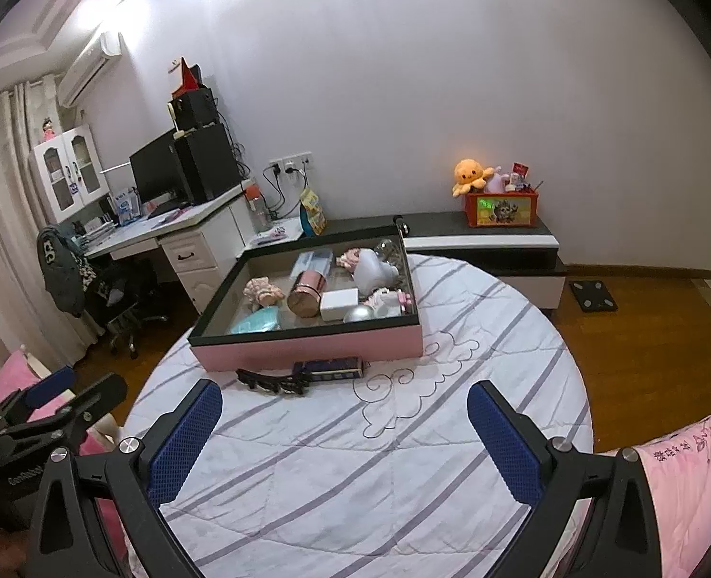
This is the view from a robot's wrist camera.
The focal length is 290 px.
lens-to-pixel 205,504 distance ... 7.7 inches
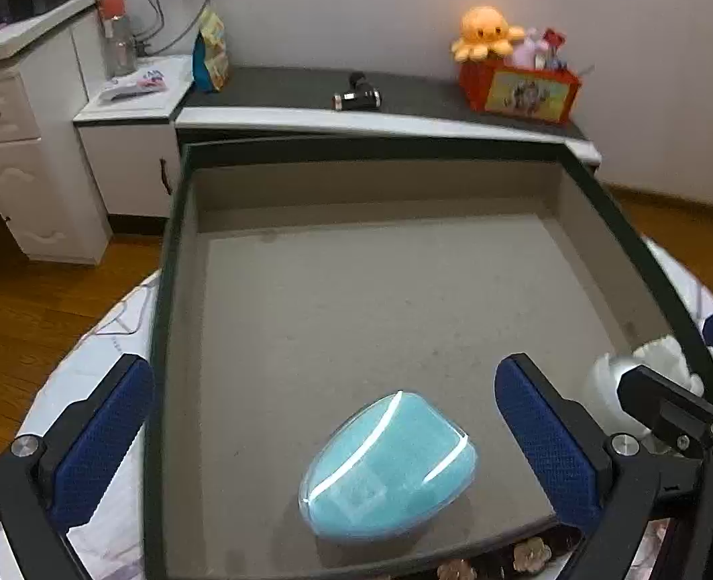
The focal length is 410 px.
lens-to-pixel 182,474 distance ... 6.0 inches
